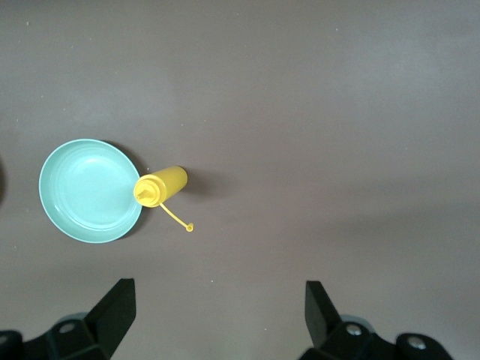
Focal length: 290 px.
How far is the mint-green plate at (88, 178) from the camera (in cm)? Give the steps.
Physical size ~ 19.8 cm
Edges: (85, 138), (93, 242)
Size in pixels = sqrt((93 - 85)**2 + (242 - 138)**2) = 104 px
Distance = focal length * physical size / size in pixels = 290 * 19.8 / 104 = 55.2 cm
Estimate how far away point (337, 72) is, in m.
0.505
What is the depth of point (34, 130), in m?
0.548
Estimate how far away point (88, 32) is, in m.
0.512
